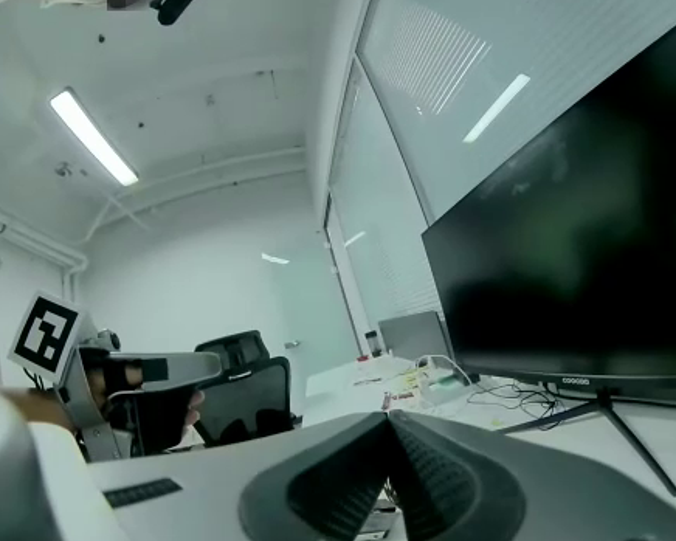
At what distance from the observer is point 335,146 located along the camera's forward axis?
5.846 feet

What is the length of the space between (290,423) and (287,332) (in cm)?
190.1

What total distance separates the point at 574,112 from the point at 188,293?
3.749 m

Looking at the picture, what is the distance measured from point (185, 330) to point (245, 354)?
8.613ft

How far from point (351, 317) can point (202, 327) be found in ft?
6.536

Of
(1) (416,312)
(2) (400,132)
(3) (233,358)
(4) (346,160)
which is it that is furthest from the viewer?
(4) (346,160)

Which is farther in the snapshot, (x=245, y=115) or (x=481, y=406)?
(x=245, y=115)

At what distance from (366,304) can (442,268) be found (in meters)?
1.396

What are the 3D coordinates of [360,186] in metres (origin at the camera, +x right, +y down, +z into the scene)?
(0.130, -0.531, 1.461)

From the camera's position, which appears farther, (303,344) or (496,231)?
(303,344)

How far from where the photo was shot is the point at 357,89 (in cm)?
121.1

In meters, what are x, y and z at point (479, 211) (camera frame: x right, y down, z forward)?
(0.251, -0.114, 0.373)

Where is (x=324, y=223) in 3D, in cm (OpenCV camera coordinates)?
(-17.6, -59.9, 306.2)

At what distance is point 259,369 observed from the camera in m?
1.019

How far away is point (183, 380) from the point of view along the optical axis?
17.4 centimetres

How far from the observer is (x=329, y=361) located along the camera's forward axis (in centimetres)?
287.2

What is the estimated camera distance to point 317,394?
43.91 inches

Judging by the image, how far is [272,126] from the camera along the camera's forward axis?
292.8cm

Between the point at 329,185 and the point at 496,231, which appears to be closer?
the point at 496,231

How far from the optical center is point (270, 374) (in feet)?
3.462

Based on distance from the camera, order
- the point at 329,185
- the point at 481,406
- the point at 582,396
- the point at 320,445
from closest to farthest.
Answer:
1. the point at 320,445
2. the point at 582,396
3. the point at 481,406
4. the point at 329,185

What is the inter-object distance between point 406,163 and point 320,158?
1.770 meters

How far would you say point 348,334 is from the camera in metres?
2.936
